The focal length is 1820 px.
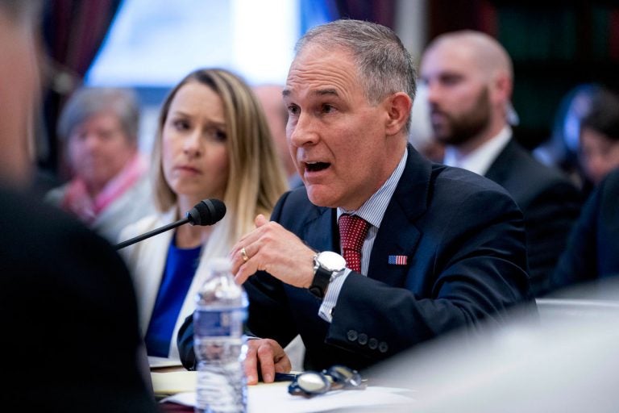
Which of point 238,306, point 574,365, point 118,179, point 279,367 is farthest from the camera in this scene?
point 118,179

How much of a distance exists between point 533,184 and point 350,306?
409 cm

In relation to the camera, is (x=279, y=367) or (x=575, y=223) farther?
(x=575, y=223)

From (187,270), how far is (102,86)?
529 cm

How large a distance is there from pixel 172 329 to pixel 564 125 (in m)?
6.59

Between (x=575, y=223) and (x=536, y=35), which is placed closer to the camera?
(x=575, y=223)

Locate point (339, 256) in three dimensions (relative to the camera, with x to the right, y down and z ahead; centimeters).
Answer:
(6, 11, 386)

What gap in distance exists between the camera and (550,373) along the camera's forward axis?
1.55 metres

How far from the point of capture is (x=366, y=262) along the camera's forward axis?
4.37 metres

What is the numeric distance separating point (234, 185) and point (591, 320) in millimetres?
4417

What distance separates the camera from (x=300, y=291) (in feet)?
14.6

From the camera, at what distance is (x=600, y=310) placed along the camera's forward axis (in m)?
3.88

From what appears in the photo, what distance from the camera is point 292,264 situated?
383 cm

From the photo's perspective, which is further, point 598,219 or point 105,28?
point 105,28

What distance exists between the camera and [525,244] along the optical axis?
427cm

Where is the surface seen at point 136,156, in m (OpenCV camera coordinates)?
(-1.04, -0.30, 10.96)

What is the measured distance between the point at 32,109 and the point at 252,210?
398 centimetres

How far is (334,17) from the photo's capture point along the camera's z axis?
43.0 ft

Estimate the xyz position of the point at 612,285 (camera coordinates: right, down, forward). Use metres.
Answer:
(0.88, 0.23, 5.30)

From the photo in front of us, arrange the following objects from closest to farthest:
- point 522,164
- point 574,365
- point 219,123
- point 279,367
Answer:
point 574,365 < point 279,367 < point 219,123 < point 522,164

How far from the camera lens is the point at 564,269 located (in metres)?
6.87

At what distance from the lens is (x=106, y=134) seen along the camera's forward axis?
10742 mm

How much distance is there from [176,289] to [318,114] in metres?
1.64
